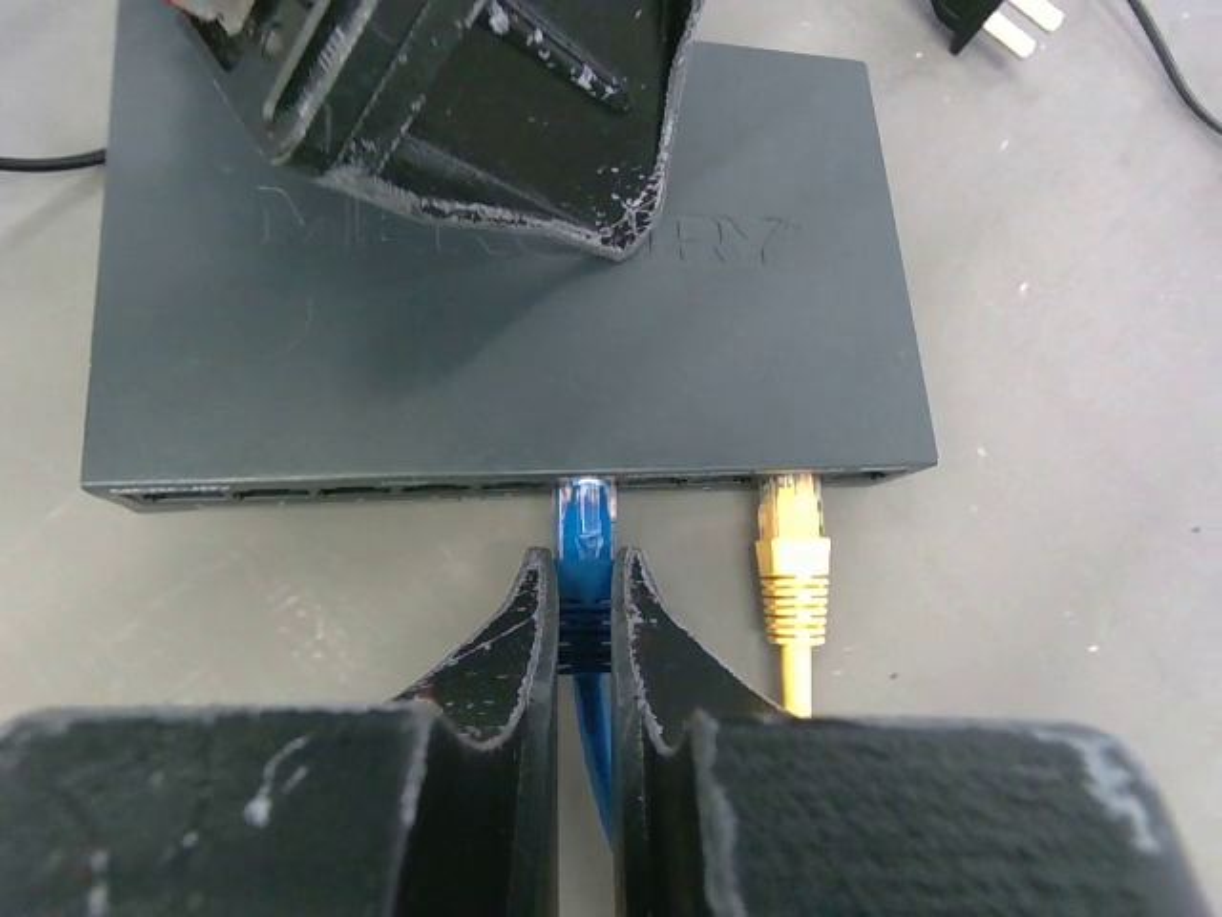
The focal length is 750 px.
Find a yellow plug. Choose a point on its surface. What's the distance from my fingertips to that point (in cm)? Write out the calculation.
Where the fingertips would meet: at (592, 566), depth ≈ 14.9 cm
Yellow plug: at (795, 545), depth ≈ 15.4 cm
Forward = object depth - fingertip depth = 15.4 - 14.9 = 0.5 cm
Right of the fingertips ≈ 4.2 cm
Down from the fingertips ≈ -0.4 cm
Distance = √(forward² + right² + down²) = √(0.5² + 4.2² + (-0.4)²) = 4.2 cm
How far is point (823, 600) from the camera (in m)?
0.156
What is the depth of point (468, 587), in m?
0.151
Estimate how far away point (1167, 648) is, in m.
0.188
